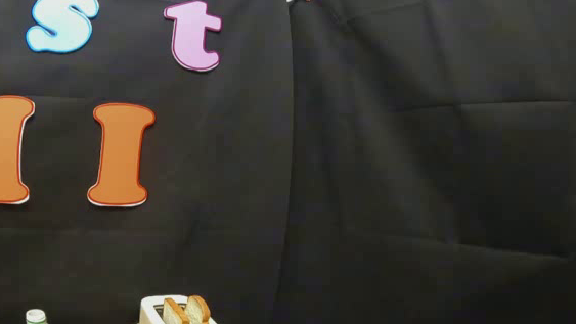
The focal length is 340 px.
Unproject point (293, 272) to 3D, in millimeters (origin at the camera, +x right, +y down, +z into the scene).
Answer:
(34, 420, 1073)

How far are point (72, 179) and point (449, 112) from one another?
1.025m

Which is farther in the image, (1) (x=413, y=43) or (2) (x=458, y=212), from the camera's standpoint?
(1) (x=413, y=43)

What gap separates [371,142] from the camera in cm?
97.0

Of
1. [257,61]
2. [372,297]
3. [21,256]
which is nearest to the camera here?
[21,256]

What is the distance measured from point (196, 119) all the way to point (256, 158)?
0.249 m

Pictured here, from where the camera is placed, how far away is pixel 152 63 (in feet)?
2.865

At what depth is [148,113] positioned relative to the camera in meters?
0.860

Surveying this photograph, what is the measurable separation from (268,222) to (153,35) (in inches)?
30.90

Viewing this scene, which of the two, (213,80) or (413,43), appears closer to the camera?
(413,43)

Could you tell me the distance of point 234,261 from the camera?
40.49 inches

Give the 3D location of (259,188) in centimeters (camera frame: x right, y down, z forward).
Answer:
(-9.4, 10.0, 109.0)

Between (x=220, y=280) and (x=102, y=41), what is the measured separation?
92.3cm

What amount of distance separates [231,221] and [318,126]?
46.0cm

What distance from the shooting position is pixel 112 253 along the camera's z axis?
78.3cm

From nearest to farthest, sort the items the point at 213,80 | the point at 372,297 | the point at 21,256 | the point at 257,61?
the point at 21,256
the point at 372,297
the point at 213,80
the point at 257,61

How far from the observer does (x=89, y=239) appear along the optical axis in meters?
0.744

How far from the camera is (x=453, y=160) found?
788 millimetres

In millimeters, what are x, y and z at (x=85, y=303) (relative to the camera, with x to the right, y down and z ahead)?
(-550, 459, 722)

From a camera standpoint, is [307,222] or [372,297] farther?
[307,222]

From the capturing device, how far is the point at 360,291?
0.887 m

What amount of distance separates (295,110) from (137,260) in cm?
79.3

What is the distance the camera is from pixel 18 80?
0.620 m
